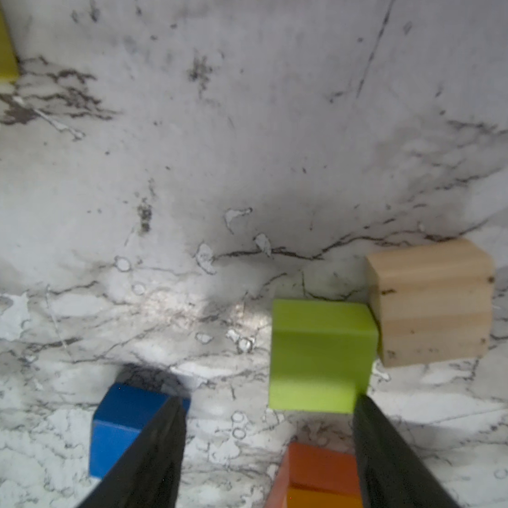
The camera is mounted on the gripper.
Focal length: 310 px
in the image, relative to the blue cube @ [130, 406], is the lime green block @ [325, 335] left or right?
[A] left
[B] right
Answer: B
Is the lime green block @ [325, 335] too big across to fit between gripper fingers set to 1.3 centimeters?
[A] No
[B] Yes
Answer: B
What camera-frame translation would place the tan cube @ [433, 283] exactly where the lime green block @ [325, 335] is (left/right, up/down, forward/back)?
[A] left 2.7 centimeters / down 1.4 centimeters / forward 0.5 centimeters
[B] right 2.7 centimeters / down 1.4 centimeters / forward 0.5 centimeters
Answer: A
